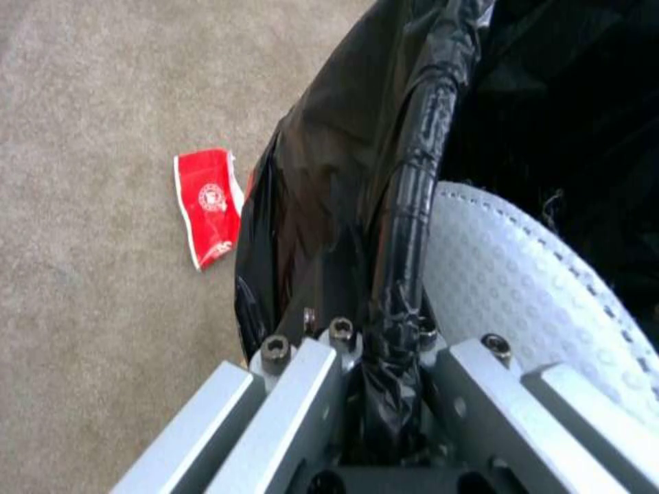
From this vantage point, how far off is the red paper carton at (207,205) (cm)? Use a full sentence.
The z-distance from the camera to the red paper carton at (207,205) is 54.1 cm.
Looking at this photo, what's the depth of the surface at (239,128) (cm)? Use a full sentence.
The range from the camera to the surface at (239,128) is 67.8 cm.
What distance separates the surface at (25,362) from the camera (cm)? Use a full sentence.
The estimated depth of the surface at (25,362) from the camera is 40.1 cm.
Range to the surface at (135,40) (cm)? Use a full sentence.
Measured from the camera, the surface at (135,40) is 66.2 cm away.
Quick one: depth of the surface at (311,243) (cm)? Use a full sentence.
The image puts the surface at (311,243) at a depth of 12.3 cm.
The red paper carton at (207,205) from the surface at (36,76), distance (cm)? Use a full sentence.
The distance of the red paper carton at (207,205) from the surface at (36,76) is about 32.6 cm.
what is distance of the surface at (160,331) to the camera
Report lengths in cm. Use a full sentence.
From the viewpoint of this photo, the surface at (160,331) is 47.3 cm away.
The surface at (251,73) is how far from the camera (cm)? Use a full sentence.
The surface at (251,73) sits 75.8 cm from the camera.
